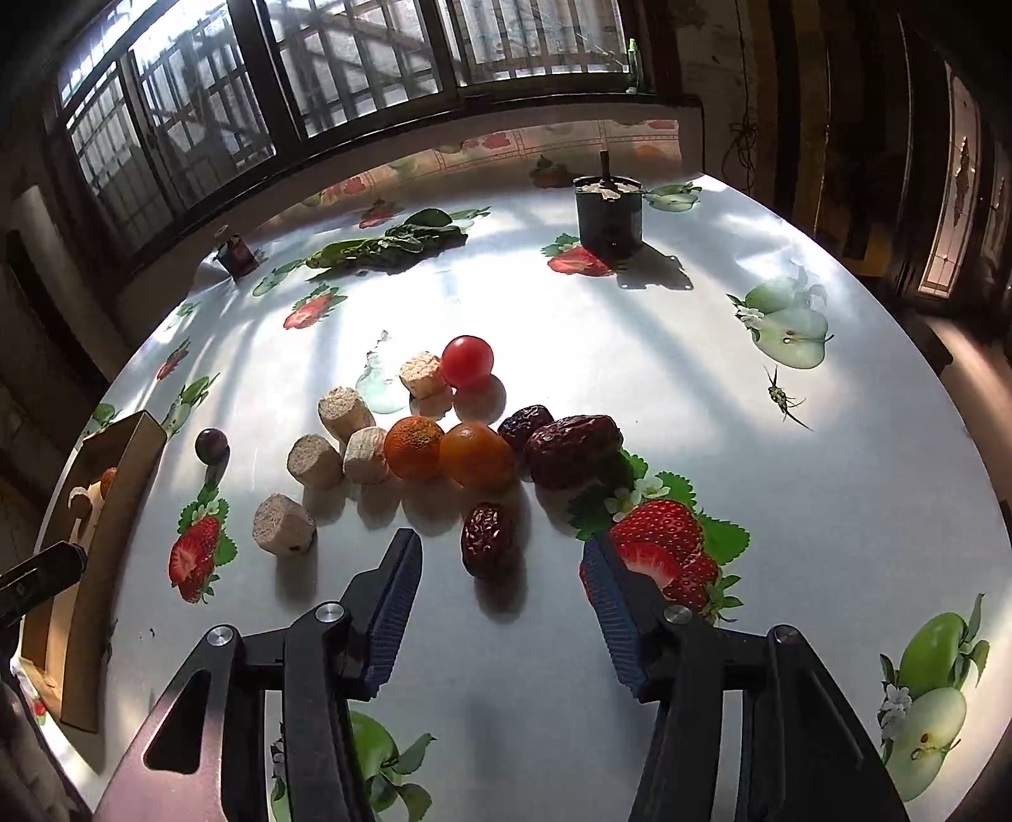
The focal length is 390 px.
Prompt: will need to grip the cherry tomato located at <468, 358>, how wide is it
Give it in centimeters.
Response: 2.9 centimeters.

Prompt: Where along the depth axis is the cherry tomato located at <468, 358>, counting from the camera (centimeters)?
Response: 20.4 centimeters.

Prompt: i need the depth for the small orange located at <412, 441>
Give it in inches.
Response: 6.7 inches.

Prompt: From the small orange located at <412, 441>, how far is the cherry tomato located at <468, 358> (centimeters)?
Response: 6.0 centimeters.

